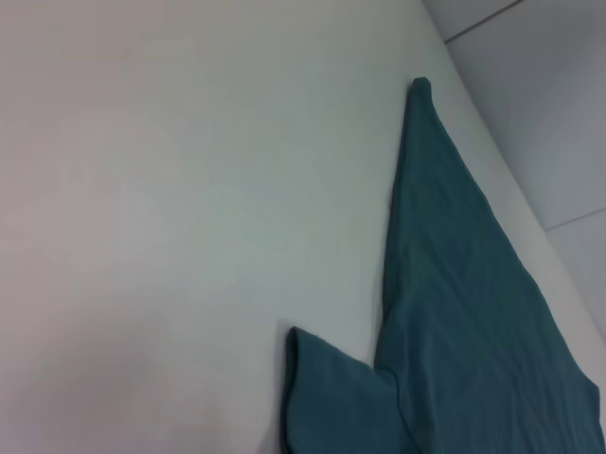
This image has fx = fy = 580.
Q: How much distance separates the camera from the surface at column 131, row 41? (in cm) Reply in plain English.
A: The range from the camera to the surface at column 131, row 41 is 24.1 cm.
Q: Which is farther from the spot the photo was taken from, the surface at column 396, row 422 or the surface at column 575, row 216? Reply in plain English.
A: Comparing how far the surface at column 396, row 422 and the surface at column 575, row 216 are from the camera, the farther is the surface at column 575, row 216.
Q: which one is more distant the surface at column 164, row 193 or the surface at column 411, row 266
Reply in plain English.
A: For the surface at column 164, row 193 versus the surface at column 411, row 266, the deeper object is the surface at column 411, row 266.
Q: What's the z-distance of the surface at column 329, row 259 from the camera? (in cm) Reply in plain English.
A: The camera sees the surface at column 329, row 259 at a depth of 31.2 cm.
Q: Camera-to-surface at column 131, row 48 range? (in cm) Reply in plain English.
A: Along the camera's viewing axis, the surface at column 131, row 48 is 23.9 cm out.
